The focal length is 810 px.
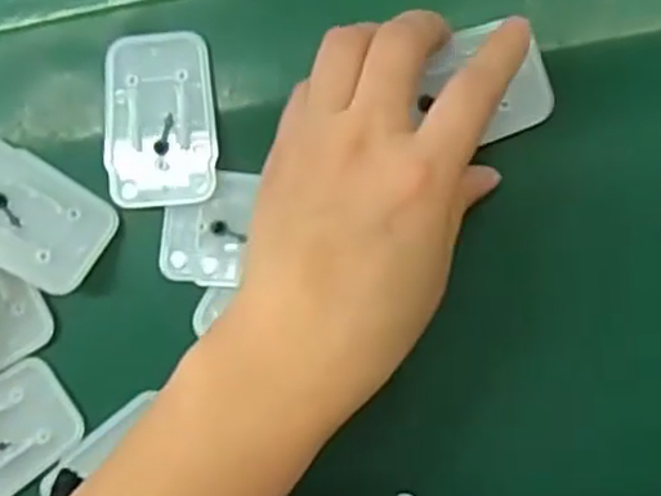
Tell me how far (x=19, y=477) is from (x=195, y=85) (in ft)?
0.594

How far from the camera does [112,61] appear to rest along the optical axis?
0.334 metres

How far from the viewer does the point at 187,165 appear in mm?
332

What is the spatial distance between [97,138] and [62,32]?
0.044 m

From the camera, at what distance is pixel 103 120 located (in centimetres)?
33.8

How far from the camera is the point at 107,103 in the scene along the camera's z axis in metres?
0.336

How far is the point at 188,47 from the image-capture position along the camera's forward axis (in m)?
0.329

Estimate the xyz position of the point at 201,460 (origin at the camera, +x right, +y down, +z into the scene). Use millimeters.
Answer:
(-38, 63, 250)

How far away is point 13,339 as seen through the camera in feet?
1.153

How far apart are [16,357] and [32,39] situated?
13.2 cm

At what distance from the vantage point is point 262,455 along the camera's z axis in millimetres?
254

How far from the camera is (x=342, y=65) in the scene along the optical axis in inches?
10.54

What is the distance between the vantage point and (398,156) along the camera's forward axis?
0.249 meters

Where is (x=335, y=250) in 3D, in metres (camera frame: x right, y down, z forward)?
(0.002, 0.000, 0.249)

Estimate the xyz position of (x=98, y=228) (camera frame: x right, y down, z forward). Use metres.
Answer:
(-0.095, -0.008, 0.341)

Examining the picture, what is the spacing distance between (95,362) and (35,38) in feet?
0.445
